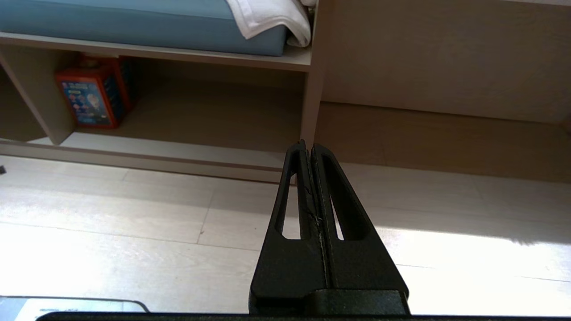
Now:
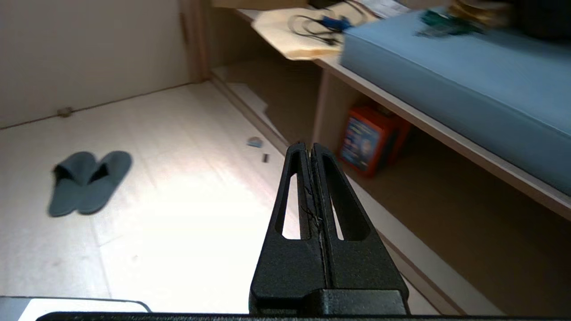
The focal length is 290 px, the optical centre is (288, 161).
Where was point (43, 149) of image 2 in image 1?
out of view
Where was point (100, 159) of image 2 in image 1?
out of view
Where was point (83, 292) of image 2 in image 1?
out of view
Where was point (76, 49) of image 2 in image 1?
out of view
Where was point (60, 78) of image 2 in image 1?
out of view
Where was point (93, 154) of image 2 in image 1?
out of view
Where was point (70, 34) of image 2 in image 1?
out of view
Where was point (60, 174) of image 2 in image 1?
out of view
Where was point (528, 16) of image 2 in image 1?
out of view
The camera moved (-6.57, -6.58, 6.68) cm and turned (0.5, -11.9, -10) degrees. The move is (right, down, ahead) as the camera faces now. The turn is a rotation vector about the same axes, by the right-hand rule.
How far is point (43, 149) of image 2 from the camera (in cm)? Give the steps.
In image 1: out of view, so can't triangulate
Depth ≈ 104.1 cm
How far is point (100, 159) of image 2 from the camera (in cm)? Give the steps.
In image 1: out of view, so can't triangulate
Depth ≈ 102.3 cm
